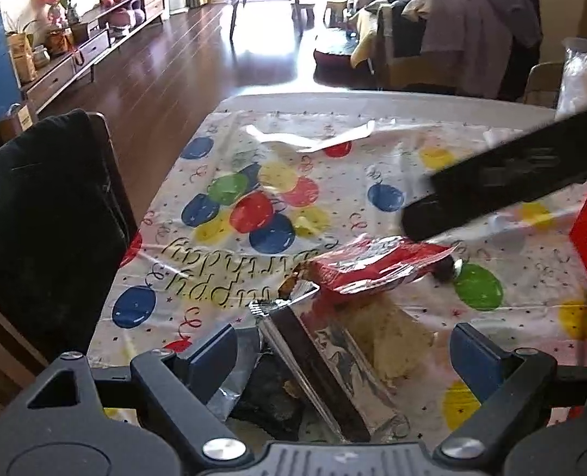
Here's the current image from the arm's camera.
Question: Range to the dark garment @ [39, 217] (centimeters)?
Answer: That's 49.7 centimeters.

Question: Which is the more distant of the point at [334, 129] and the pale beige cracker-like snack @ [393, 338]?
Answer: It would be the point at [334, 129].

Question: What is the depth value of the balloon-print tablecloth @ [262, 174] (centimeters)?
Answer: I'd say 44.8 centimeters.

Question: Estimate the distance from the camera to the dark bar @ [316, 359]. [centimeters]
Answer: It's about 24.2 centimeters away.

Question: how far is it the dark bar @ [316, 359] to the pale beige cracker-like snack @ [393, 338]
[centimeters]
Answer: About 5.3 centimeters apart.

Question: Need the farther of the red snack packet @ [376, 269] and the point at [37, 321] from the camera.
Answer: The point at [37, 321] sits farther back.

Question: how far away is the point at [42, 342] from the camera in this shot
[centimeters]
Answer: It's about 51.9 centimeters away.

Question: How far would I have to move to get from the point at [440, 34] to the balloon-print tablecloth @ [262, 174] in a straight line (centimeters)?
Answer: Around 163.0 centimeters.

